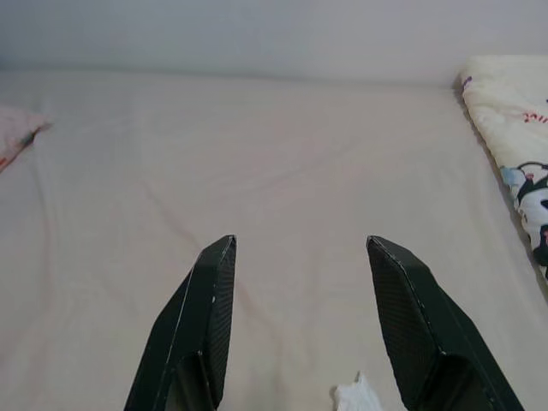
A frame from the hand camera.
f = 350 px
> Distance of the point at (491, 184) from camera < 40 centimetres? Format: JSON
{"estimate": false}
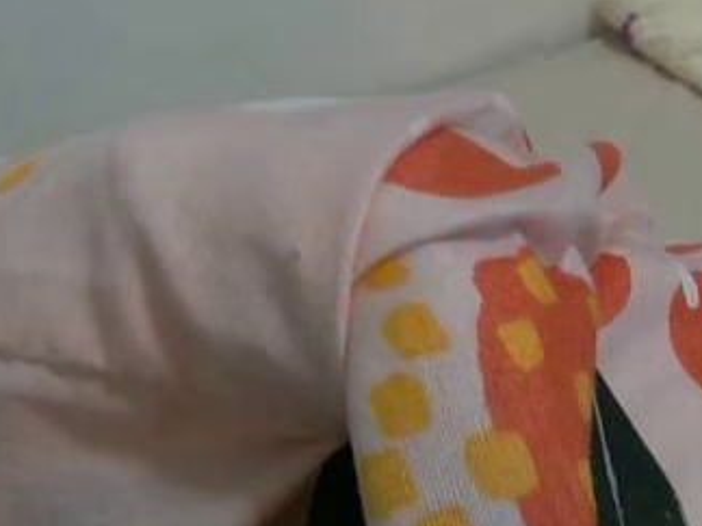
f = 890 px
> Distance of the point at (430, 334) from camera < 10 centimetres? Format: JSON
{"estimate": true}
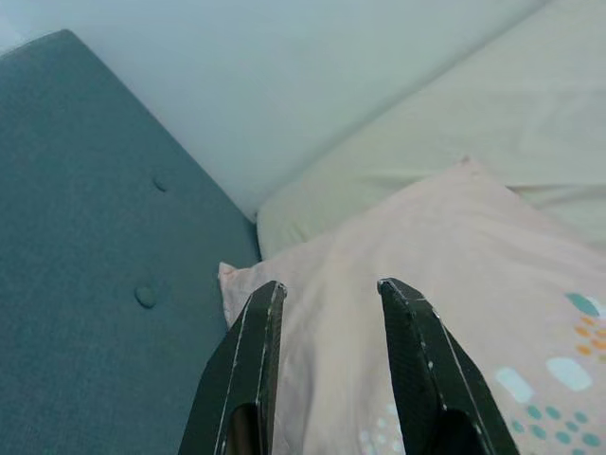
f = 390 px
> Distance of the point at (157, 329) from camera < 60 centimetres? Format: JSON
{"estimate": true}
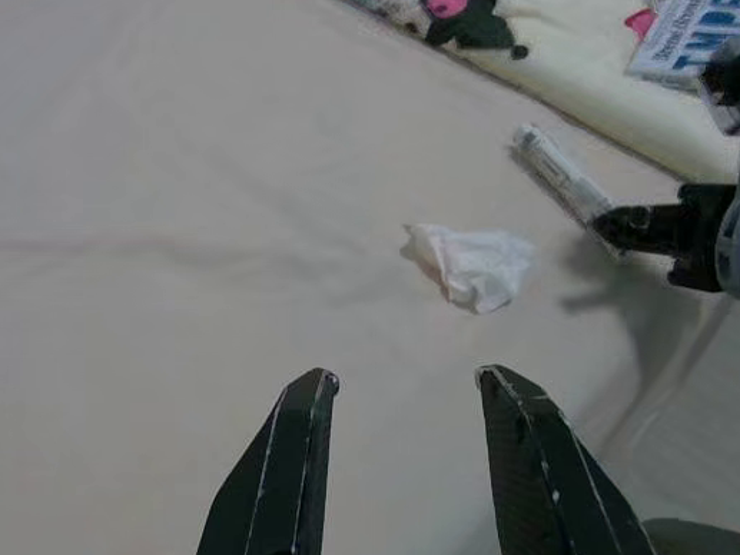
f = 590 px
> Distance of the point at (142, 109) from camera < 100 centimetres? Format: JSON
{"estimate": true}
